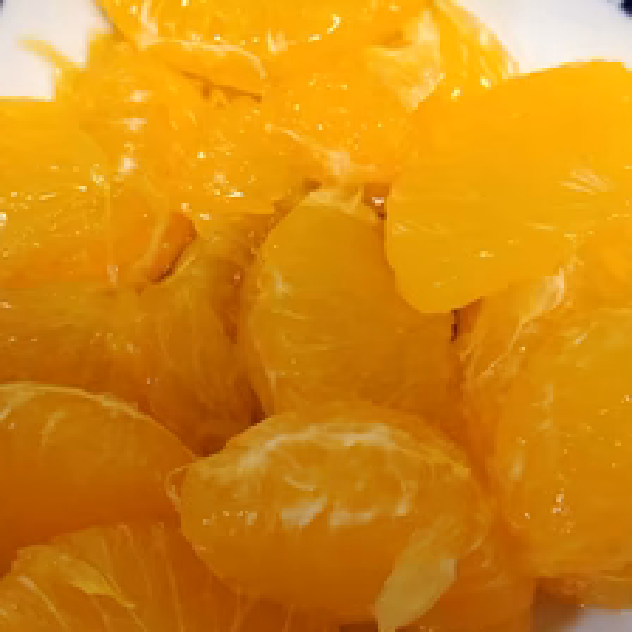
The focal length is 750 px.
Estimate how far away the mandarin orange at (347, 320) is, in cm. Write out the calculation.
Edge pixels: (340, 194), (340, 401)
Real size: about 4.2 cm
Apparent size = 401 - 194 = 207 px
Depth = focal length * real size / apparent size = 750 * 4.2 / 207 = 15.2 cm
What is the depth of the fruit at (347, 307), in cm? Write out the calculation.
Edge pixels: (326, 191), (326, 402)
Real size: about 4.3 cm
Apparent size = 402 - 191 = 211 px
Depth = focal length * real size / apparent size = 750 * 4.3 / 211 = 15.3 cm
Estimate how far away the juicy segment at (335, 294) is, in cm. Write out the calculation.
Edge pixels: (338, 193), (338, 402)
Real size: about 4.2 cm
Apparent size = 402 - 193 = 209 px
Depth = focal length * real size / apparent size = 750 * 4.2 / 209 = 15.1 cm
